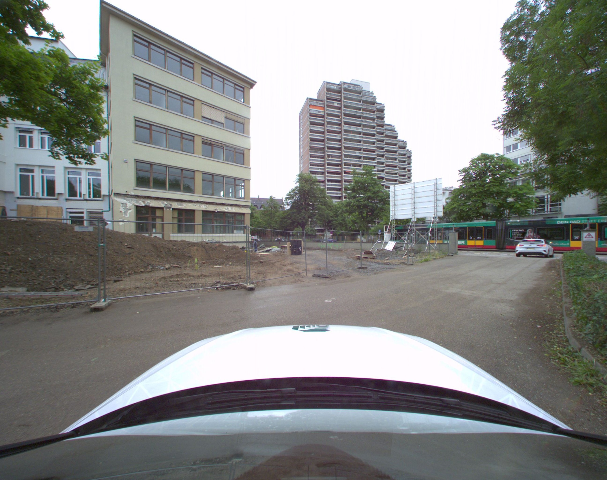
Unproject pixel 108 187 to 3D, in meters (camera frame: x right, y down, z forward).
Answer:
(-20.89, -5.32, 23.81)

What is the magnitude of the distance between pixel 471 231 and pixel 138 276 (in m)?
30.9

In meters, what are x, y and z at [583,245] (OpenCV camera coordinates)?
(17.80, 0.41, 14.65)

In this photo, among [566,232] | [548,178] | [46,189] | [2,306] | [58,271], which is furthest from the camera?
[46,189]

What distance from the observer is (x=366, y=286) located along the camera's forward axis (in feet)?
25.0

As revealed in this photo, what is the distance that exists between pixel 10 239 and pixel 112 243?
115 inches

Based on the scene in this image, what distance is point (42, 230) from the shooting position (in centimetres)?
899

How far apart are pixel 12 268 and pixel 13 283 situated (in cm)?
85

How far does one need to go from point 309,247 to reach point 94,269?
2647cm

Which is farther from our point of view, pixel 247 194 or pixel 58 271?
pixel 247 194

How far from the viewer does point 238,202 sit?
27.6m

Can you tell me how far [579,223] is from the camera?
66.7 ft

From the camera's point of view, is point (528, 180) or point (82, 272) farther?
point (82, 272)

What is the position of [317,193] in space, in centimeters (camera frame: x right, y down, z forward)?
(167, -760, 3914)

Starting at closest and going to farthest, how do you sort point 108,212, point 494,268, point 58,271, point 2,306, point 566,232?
point 2,306 < point 58,271 < point 494,268 < point 566,232 < point 108,212

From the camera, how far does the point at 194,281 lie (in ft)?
27.4

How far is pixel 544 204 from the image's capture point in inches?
1408

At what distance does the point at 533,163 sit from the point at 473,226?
22162mm

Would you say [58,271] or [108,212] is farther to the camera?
[108,212]

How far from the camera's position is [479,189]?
106 feet

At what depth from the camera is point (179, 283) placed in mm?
7826

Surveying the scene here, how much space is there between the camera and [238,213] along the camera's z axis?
2785cm

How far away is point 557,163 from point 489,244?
21.8m
